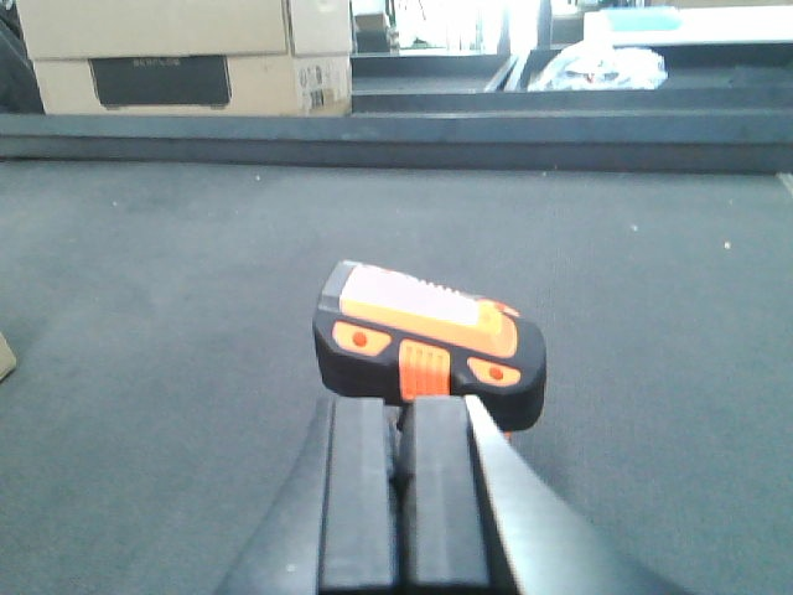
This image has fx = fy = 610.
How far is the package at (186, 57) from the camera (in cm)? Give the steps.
Actual size: about 53.5 cm
Edges: (32, 57), (348, 57)
Size in pixels = 348 - 32 = 316 px
Depth = focal length * actual size / size in pixels = 610 * 53.5 / 316 = 103.3 cm
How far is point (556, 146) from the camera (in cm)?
86.9
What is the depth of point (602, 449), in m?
0.42
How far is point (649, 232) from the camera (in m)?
0.70
